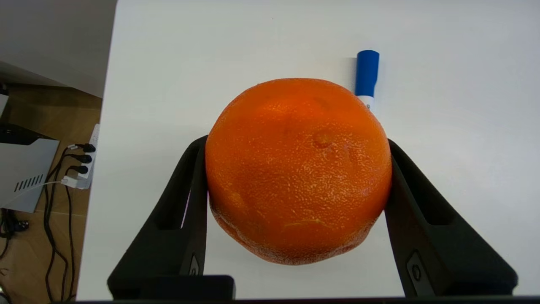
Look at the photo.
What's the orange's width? 64mm
